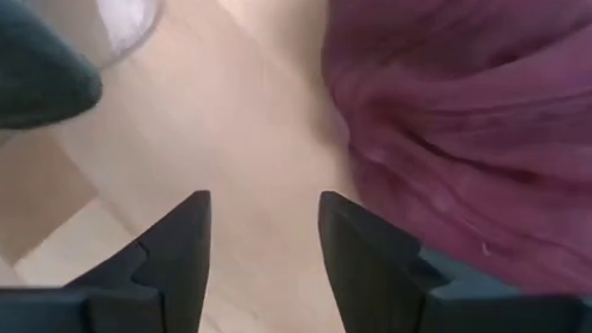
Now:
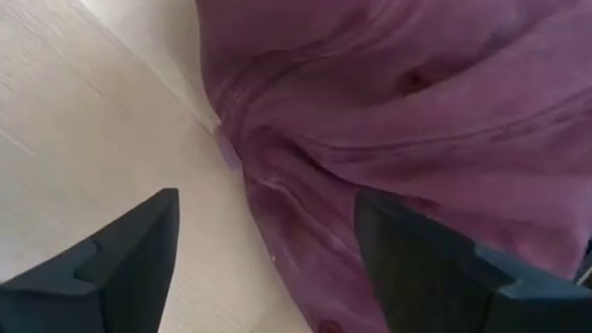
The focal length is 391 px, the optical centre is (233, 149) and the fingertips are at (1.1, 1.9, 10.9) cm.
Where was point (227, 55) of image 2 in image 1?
[347, 40]
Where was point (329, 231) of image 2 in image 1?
[431, 193]
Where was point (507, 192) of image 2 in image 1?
out of view
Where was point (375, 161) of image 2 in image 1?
[472, 132]
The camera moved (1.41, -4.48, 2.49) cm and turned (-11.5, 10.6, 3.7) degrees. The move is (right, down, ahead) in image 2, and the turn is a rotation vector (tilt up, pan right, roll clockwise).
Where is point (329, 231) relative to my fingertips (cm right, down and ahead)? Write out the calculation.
In image 1: (431, 193)
Lens distortion: small
With the camera's turn undone = (431, 193) rotated by (11.5, -10.6, -3.7) degrees = (347, 104)
Disparity in y = 104 - 231 = -127 px
Pixels from centre = 104 - 149 = -45 px
Depth = (focal length * move down - pixels from centre * move ahead) / disparity = (391 * (-4.48) - (-45) * 2.49) / (-127) = (-1751.68 - (-112.05)) / (-127) = -1639.63 / (-127) = 12.9 cm
Right of the camera = (x - centre x) * depth / focal length = (329 - 233) * 12.9 / 391 = 3.2 cm
Down from the camera = (y - centre y) * depth / focal length = (231 - 149) * 12.9 / 391 = 2.7 cm
Offset = (right, down, depth) - fingertips = (3.2, 2.7, 12.9) - (1.1, 1.9, 10.9) = (2.1, 0.8, 2.0) cm
Between the fingers? no
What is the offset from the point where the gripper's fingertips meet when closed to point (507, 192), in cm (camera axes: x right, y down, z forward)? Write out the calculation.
In image 1: out of view, so can't triangulate
Estimated depth ≈ 13.6 cm
Right of the camera ≈ 9.7 cm
Down from the camera ≈ 1.5 cm
Offset = (right, down, depth) - fingertips = (9.7, 1.5, 13.6) - (1.1, 1.9, 10.9) = (8.6, -0.4, 2.7) cm
Between the fingers? no
